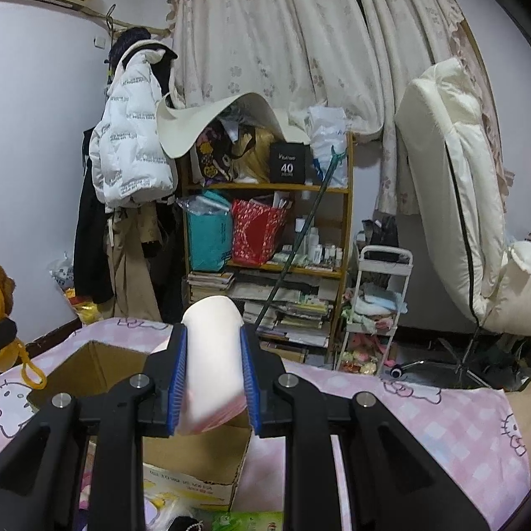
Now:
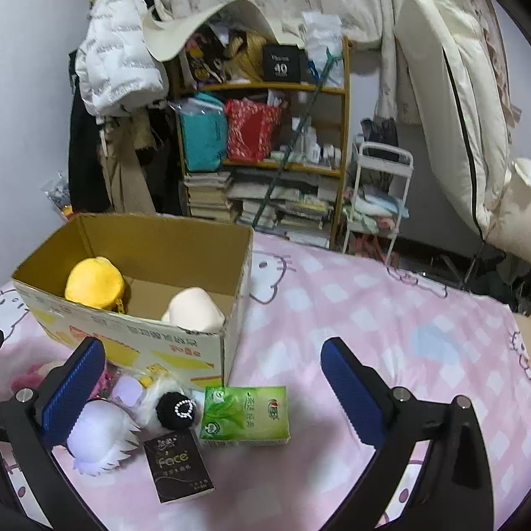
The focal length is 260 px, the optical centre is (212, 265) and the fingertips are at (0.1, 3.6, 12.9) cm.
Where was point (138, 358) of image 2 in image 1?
[153, 487]
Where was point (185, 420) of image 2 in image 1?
out of view
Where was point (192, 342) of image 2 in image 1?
[208, 487]
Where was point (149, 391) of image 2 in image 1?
[162, 512]
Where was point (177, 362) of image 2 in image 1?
[190, 495]
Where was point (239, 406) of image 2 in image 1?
[242, 527]
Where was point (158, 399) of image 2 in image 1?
[171, 521]
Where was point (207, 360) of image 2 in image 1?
[218, 497]
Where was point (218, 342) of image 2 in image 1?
[230, 489]
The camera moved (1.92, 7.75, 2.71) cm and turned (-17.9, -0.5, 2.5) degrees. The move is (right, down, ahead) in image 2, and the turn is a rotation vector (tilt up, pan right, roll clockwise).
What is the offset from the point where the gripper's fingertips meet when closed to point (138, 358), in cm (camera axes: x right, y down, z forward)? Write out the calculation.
Match in image 1: (153, 487)
Lens distortion: too large to triangulate
Estimated depth: about 22.9 cm
Right of the camera: about -7.1 cm
Down from the camera: about 8.9 cm
Offset = (right, down, depth) - fingertips = (-7.1, 8.9, 22.9) - (0.1, 3.6, 12.9) = (-7.2, 5.3, 10.0) cm
Is that point where the fingertips would close? no
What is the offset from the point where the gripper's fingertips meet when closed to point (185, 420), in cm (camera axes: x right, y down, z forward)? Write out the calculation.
Match in image 1: out of view, so can't triangulate
Estimated depth: about 18.9 cm
Right of the camera: about -2.3 cm
Down from the camera: about 13.1 cm
Offset = (right, down, depth) - fingertips = (-2.3, 13.1, 18.9) - (0.1, 3.6, 12.9) = (-2.4, 9.5, 6.0) cm
Is that point where the fingertips would close? no
